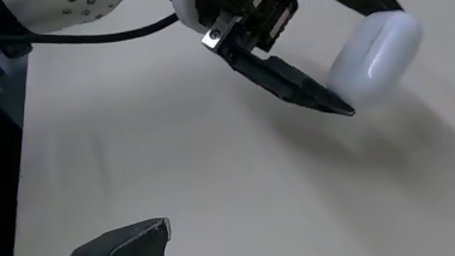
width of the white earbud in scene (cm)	3
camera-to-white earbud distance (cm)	22
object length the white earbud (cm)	5
